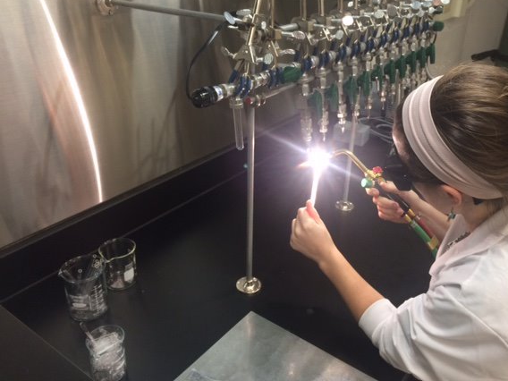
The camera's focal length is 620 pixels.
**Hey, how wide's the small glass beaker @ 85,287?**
6.3 centimeters

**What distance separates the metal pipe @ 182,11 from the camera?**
94.5 centimeters

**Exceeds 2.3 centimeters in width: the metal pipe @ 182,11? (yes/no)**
no

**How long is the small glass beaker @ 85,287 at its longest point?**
10.1 centimeters

